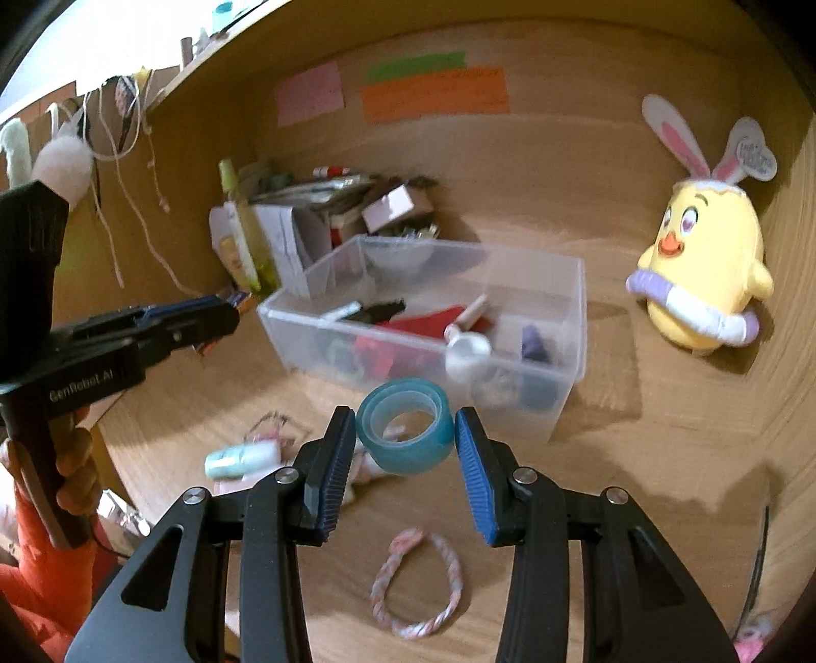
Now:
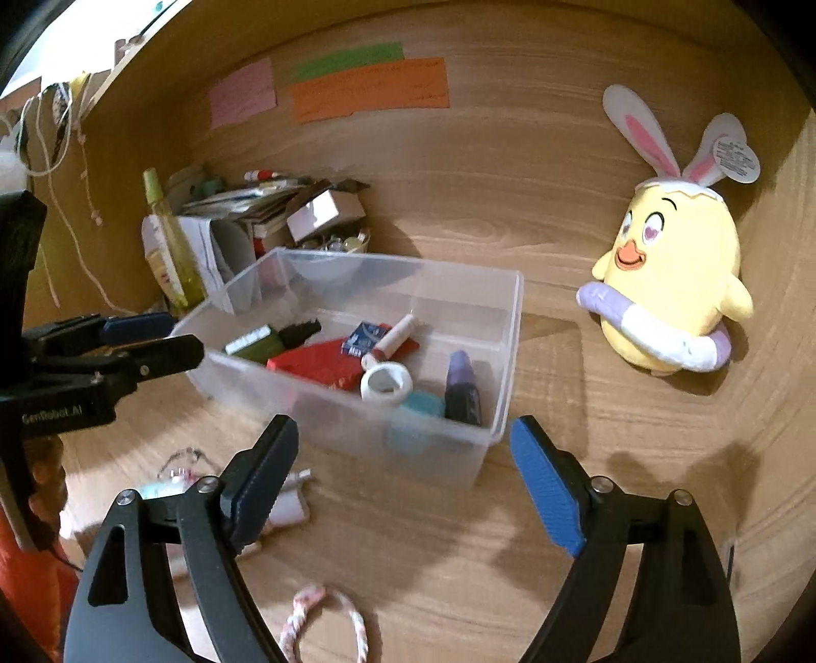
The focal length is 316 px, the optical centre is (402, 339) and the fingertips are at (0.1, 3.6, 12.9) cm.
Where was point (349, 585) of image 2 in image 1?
[444, 529]
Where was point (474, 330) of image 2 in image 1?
[540, 311]
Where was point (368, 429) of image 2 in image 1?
[456, 386]
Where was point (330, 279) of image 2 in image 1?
[403, 267]
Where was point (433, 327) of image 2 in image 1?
[502, 308]
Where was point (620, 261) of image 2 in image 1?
[663, 250]
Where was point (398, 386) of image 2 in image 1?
[479, 353]
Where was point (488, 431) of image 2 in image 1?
[572, 373]
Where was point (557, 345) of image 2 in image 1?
[610, 326]
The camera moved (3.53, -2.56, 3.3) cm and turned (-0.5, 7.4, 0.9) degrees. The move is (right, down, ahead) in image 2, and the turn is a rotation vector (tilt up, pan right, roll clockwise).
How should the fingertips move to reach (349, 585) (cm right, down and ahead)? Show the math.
Same point in image 1: (444, 529)
Lens distortion: too large to triangulate
Estimated depth ≈ 13.8 cm
Right of the camera ≈ -3.0 cm
Down from the camera ≈ 14.1 cm
From the fingertips = (right, down, depth) - fingertips = (-3.0, 14.1, 13.8) - (0.1, 3.6, 12.9) = (-3.1, 10.5, 0.9) cm
Is that point where the fingertips would close? no
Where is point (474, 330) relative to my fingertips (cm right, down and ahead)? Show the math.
Same point in image 1: (540, 311)
Lens distortion: too large to triangulate
Estimated depth ≈ 29.0 cm
Right of the camera = (x - centre x) × depth / focal length = (474 - 402) × 29.0 / 316 = 6.6 cm
Down from the camera = (y - centre y) × depth / focal length = (330 - 339) × 29.0 / 316 = -0.8 cm
From the fingertips = (right, down, depth) - fingertips = (6.6, -0.8, 29.0) - (0.1, 3.6, 12.9) = (6.5, -4.4, 16.1) cm
Is that point where the fingertips would close? no
